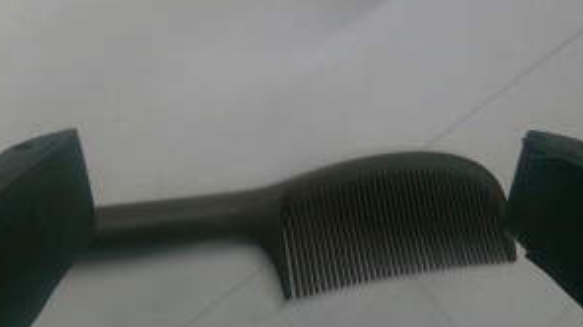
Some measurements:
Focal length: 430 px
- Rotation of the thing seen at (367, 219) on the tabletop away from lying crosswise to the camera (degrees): 10°
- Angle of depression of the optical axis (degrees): 71°
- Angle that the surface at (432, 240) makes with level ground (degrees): 12°
